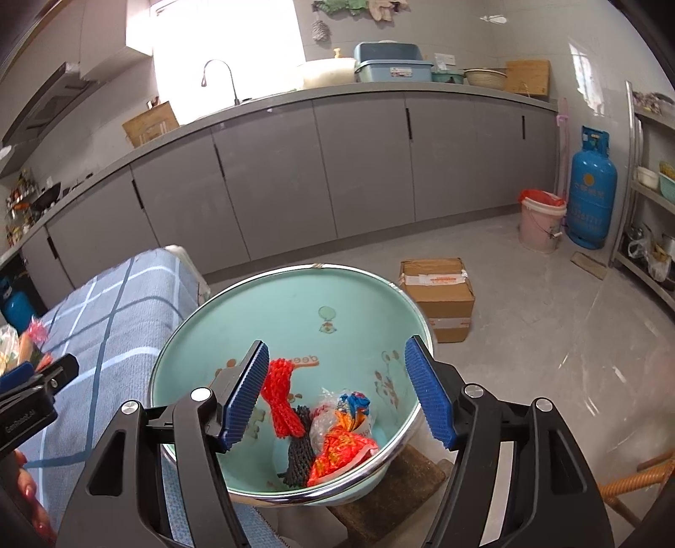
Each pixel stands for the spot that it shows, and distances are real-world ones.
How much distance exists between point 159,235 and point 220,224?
32.6cm

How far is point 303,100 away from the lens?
33.96 inches

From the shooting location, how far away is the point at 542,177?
1240 millimetres

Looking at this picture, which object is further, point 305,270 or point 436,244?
point 436,244

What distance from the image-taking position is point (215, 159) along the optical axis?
92.5 centimetres

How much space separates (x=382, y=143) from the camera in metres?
1.025

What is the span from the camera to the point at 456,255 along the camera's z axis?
110.6 cm

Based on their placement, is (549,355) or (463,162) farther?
(463,162)

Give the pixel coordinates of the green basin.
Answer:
(236, 333)

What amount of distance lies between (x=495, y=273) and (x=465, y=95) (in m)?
0.881

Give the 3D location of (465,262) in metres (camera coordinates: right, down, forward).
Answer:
(0.582, -0.062, 1.048)

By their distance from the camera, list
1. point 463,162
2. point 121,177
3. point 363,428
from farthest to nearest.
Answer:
point 463,162 → point 121,177 → point 363,428

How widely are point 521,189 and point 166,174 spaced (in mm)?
1954

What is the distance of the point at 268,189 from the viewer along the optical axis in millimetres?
1049

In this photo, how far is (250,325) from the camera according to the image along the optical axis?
264 mm

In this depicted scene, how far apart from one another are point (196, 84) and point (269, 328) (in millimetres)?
1667

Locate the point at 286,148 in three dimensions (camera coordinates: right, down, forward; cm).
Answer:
(-19.6, -52.9, 97.0)

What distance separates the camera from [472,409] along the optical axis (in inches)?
2.45

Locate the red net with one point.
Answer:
(281, 396)
